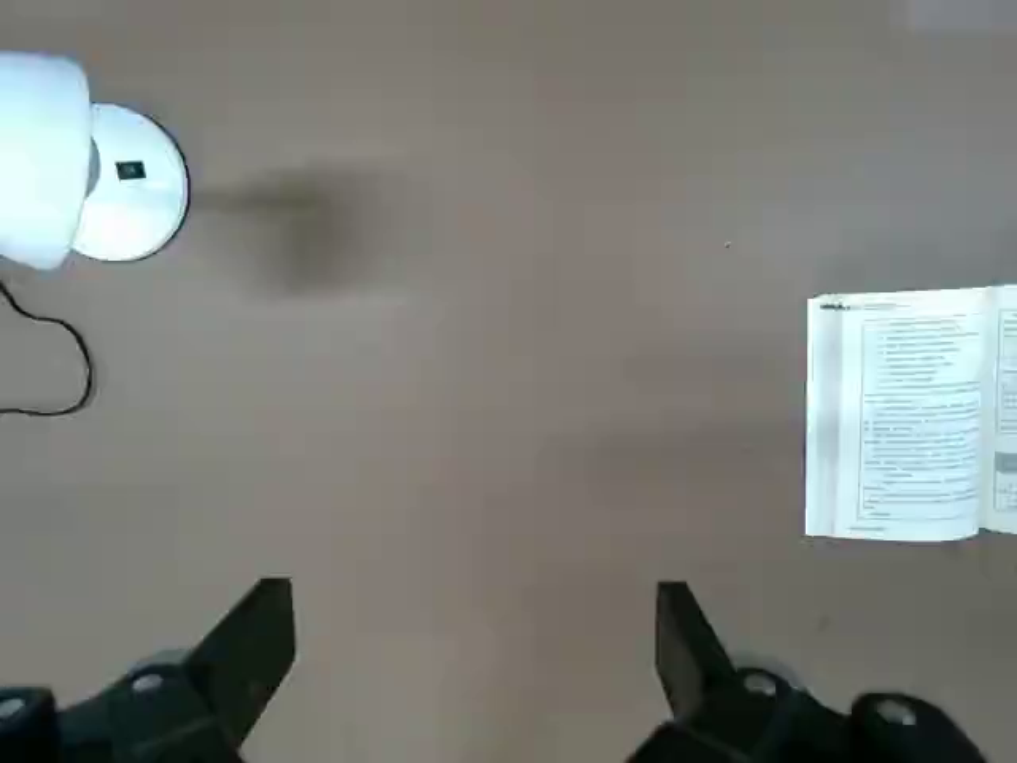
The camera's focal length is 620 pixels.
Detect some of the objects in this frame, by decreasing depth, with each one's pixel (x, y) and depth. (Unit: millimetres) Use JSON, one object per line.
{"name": "open white book", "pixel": [912, 396], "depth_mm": 568}
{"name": "white desk lamp", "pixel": [104, 182], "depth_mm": 542}

